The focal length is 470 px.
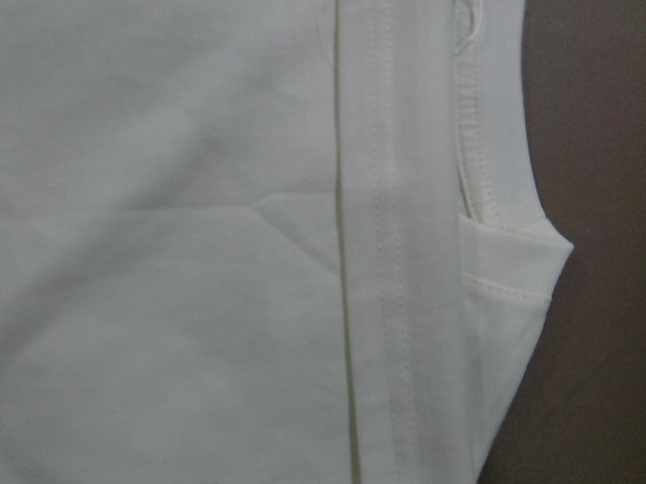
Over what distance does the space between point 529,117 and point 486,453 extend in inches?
5.12

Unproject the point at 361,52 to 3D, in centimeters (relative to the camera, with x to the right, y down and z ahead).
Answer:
(1.4, -7.1, 17.6)

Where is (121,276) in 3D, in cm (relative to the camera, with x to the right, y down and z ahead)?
(-7.0, 1.3, 16.1)

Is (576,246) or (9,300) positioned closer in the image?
(9,300)

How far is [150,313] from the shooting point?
0.163 metres

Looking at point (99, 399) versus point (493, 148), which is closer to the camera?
point (99, 399)

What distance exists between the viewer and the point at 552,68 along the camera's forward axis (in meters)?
0.187

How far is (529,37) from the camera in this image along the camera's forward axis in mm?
188

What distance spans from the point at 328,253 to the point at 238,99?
65 millimetres

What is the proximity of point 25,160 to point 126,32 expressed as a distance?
57 millimetres

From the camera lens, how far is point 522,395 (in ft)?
0.580

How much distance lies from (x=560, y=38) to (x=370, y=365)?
0.496ft

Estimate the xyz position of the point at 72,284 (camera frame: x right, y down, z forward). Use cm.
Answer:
(-8.5, 1.5, 15.7)

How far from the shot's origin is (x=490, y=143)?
178mm

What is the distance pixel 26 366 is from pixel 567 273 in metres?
0.196

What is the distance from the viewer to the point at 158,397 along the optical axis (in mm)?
159

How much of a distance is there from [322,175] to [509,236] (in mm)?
75

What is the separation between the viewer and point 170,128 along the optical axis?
0.166m

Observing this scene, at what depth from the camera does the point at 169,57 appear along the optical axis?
16.6 centimetres

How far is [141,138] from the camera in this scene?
16.4cm
